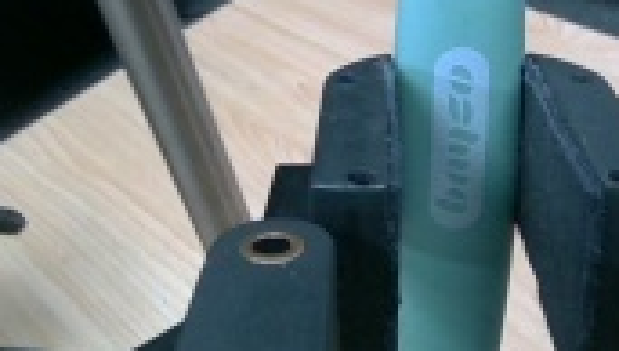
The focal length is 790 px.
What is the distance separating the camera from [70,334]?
0.516m

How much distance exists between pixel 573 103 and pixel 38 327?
49.1 centimetres

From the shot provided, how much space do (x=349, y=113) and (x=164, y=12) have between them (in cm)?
13.4

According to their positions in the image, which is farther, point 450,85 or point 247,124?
point 247,124

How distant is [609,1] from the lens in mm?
1681

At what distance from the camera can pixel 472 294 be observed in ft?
0.395

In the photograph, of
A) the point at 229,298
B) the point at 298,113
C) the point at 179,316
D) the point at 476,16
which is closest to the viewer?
the point at 229,298

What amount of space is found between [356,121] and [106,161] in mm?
564

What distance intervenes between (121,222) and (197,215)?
0.333 metres

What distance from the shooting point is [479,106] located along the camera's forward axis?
10.2cm

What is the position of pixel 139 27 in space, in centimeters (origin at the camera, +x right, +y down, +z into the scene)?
(-4.5, -4.0, 21.0)

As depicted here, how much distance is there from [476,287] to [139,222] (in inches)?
18.75

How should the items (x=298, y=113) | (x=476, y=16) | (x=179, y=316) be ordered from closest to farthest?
(x=476, y=16) → (x=179, y=316) → (x=298, y=113)

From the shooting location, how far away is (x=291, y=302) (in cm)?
6.6

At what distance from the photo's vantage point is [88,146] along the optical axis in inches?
25.51

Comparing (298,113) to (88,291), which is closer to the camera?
(88,291)

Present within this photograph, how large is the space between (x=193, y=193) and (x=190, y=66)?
45 millimetres

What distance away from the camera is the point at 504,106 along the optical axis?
0.103 meters

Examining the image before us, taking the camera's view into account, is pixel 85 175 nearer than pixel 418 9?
No

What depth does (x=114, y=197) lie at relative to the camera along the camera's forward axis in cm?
59.9

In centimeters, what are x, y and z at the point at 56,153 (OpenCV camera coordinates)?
(-20.0, -1.9, 65.2)

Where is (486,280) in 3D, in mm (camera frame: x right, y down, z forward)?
(27, 16, 120)

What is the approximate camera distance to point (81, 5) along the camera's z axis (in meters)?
1.751
